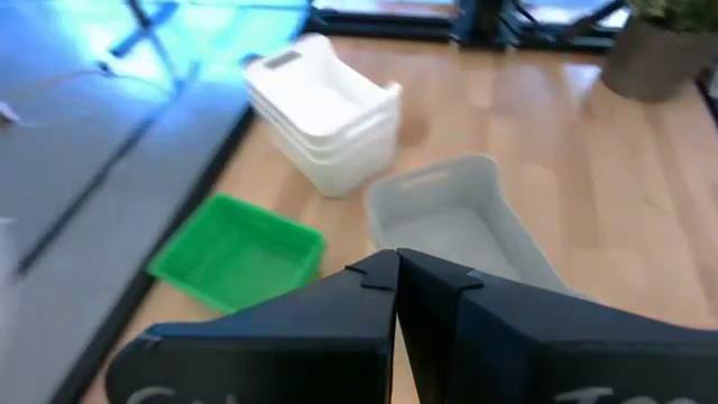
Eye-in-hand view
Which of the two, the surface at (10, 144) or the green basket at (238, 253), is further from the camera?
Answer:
That would be the surface at (10, 144).
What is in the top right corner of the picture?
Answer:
A potted plant
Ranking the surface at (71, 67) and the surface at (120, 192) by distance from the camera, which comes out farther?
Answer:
The surface at (71, 67) is the farther one.
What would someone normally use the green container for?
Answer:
It is normally used for holding or sorting small items.
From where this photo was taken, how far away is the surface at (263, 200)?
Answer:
Roughly 52.8 centimetres from the viewpoint.
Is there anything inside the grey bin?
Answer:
No, the grey bin looks empty.
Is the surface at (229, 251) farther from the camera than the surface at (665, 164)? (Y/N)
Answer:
N.
